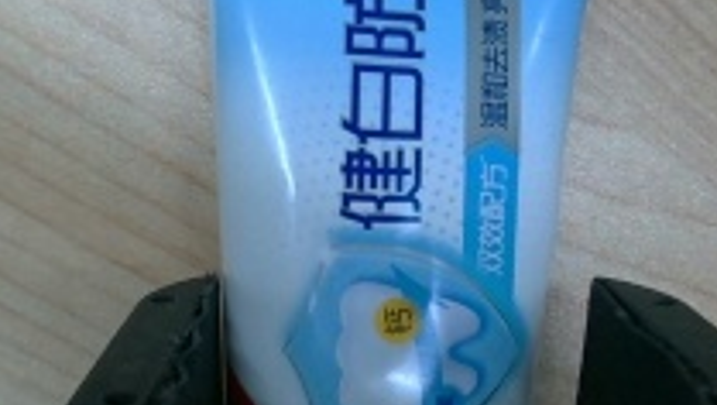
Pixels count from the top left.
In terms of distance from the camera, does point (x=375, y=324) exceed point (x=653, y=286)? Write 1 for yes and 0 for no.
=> 0
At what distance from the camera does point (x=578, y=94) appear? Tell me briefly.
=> Close to 0.12 m.
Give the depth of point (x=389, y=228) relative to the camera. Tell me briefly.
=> Estimated at 0.09 m.
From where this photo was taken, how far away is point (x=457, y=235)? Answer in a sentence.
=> I'd say 0.09 m.
